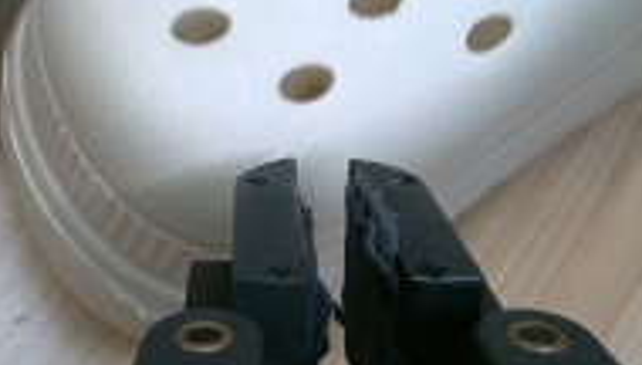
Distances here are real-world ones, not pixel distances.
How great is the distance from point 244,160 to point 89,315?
7.3 cm

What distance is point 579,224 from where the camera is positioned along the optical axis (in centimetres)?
20.5

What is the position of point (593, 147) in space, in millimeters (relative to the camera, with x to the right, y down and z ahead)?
(77, -10, 219)

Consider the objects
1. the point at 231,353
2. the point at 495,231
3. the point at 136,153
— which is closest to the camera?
the point at 231,353

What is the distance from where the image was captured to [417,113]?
0.11 m

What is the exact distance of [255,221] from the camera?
8.4 cm

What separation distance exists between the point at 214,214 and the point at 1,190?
0.272ft

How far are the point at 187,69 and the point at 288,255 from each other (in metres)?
0.04

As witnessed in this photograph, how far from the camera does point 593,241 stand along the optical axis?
204mm

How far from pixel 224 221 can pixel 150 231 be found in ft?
0.04

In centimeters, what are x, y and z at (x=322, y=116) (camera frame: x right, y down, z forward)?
(0.0, -0.9, 10.7)

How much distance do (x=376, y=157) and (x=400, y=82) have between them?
0.038 feet

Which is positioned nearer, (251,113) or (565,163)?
(251,113)

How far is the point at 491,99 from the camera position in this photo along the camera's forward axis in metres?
0.12

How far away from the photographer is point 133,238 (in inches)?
4.27

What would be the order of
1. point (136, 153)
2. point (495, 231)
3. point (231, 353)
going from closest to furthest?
point (231, 353) < point (136, 153) < point (495, 231)

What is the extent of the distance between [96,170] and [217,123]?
0.02 metres

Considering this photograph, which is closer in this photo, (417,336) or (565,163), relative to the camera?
(417,336)

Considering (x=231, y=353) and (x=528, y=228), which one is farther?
(x=528, y=228)

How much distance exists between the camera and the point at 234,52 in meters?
0.11

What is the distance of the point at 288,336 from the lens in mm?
74

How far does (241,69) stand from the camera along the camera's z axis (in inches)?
4.13

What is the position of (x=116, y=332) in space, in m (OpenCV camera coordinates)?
(-0.044, 0.033, 0.154)
